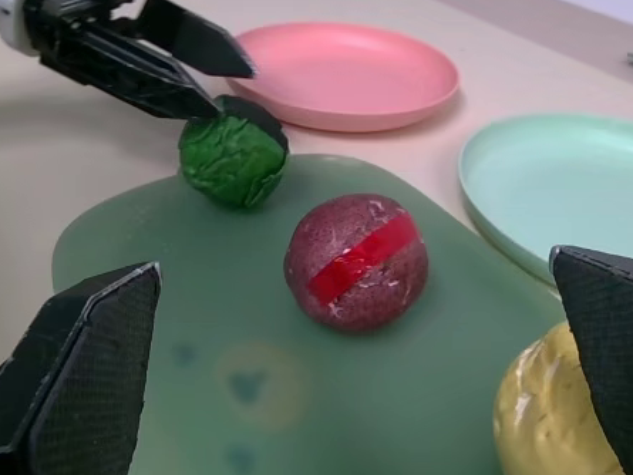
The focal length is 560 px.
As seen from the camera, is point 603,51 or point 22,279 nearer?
point 22,279

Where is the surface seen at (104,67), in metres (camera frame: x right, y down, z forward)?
(-0.101, -0.081, 0.266)

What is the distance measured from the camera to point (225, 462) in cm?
19.3

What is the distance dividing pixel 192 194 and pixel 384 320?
0.146 m

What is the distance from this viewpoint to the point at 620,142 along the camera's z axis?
15.46 inches

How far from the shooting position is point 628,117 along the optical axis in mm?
464

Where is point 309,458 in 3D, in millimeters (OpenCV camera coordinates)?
(-2, 78, 197)

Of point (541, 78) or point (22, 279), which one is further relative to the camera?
point (541, 78)

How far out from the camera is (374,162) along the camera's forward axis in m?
0.370

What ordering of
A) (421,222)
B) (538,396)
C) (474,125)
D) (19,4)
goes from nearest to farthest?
1. (538,396)
2. (19,4)
3. (421,222)
4. (474,125)

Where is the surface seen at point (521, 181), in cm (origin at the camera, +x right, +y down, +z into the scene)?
(13.0, -3.6, 35.9)

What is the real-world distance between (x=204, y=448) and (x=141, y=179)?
0.605 ft

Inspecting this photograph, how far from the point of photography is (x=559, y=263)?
0.314 feet

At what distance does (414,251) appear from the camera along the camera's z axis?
0.747 ft

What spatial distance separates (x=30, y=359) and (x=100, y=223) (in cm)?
24.4

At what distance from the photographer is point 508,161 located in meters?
0.375

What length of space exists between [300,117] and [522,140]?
0.153m

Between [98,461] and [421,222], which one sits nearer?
[98,461]

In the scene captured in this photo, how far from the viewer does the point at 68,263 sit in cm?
26.8

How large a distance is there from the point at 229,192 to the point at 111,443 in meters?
0.225

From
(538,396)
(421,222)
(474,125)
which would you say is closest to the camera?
(538,396)

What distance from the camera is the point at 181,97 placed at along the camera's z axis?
0.884 feet

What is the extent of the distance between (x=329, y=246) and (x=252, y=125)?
0.317ft
